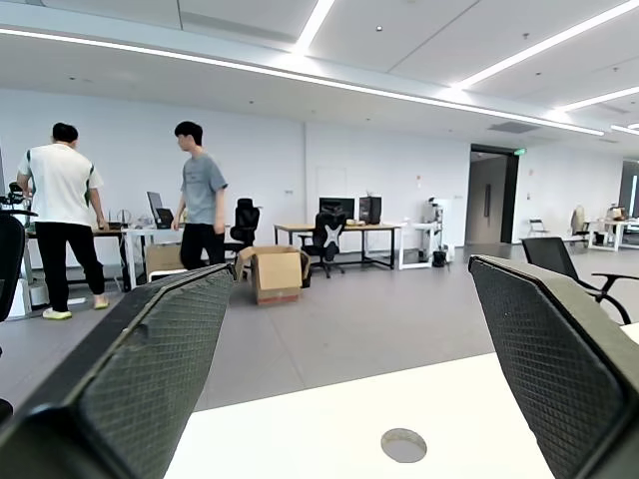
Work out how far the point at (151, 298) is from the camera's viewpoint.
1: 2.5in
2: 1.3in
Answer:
1
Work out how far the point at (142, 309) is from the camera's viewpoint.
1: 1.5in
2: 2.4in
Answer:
2
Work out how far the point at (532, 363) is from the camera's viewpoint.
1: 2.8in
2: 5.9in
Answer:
1
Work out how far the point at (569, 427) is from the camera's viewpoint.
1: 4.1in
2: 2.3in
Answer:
2
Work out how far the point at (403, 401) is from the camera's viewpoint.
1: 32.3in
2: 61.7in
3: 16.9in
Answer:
3
